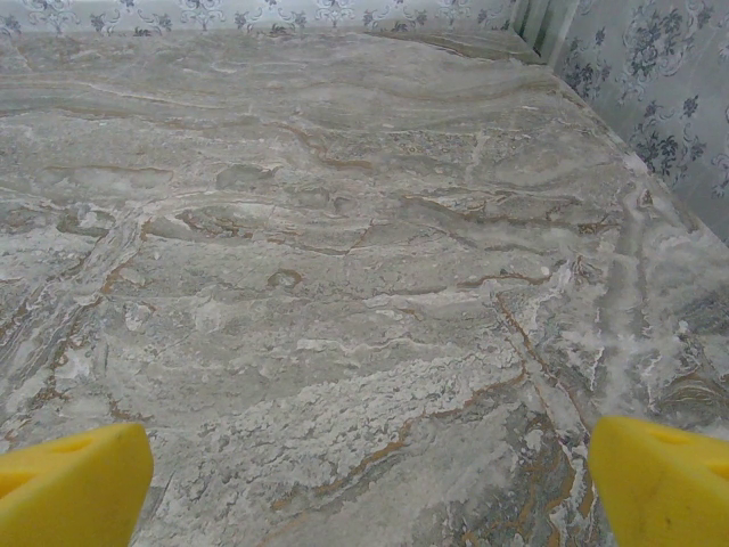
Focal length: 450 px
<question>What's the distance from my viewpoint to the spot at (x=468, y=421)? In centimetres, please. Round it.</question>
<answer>16 centimetres</answer>
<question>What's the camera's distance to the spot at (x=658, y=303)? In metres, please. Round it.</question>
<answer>0.21 metres</answer>
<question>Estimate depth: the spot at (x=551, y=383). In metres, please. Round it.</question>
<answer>0.18 metres</answer>
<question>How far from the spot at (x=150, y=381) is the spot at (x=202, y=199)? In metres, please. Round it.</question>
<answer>0.10 metres</answer>
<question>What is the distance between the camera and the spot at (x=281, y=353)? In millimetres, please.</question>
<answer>177 millimetres</answer>
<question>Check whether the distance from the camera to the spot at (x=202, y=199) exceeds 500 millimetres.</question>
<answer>nope</answer>
